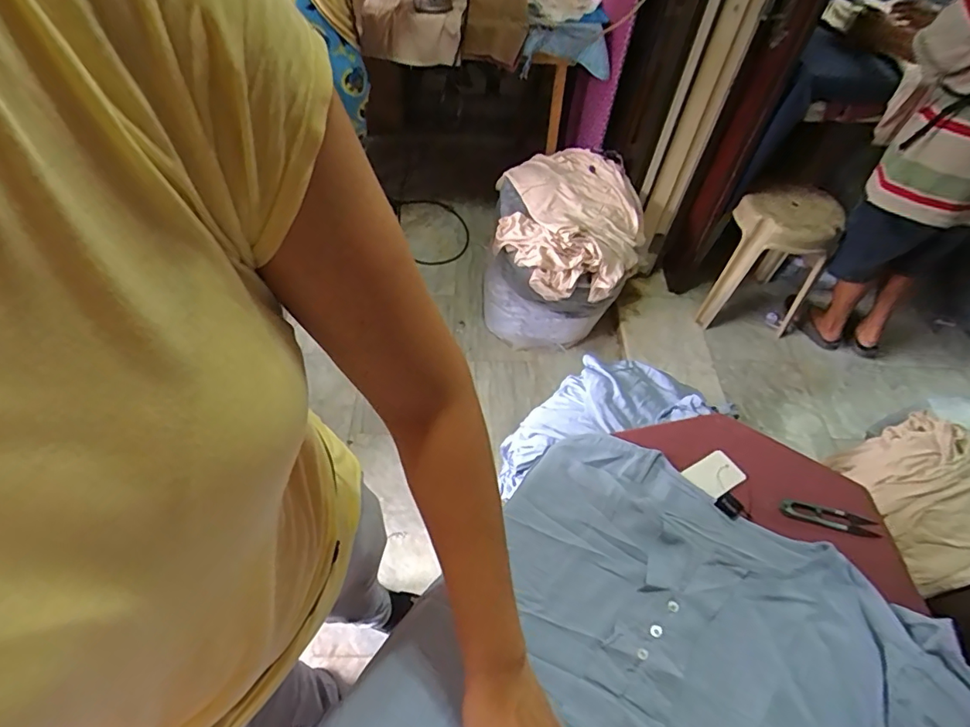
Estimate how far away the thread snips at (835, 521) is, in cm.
58.0
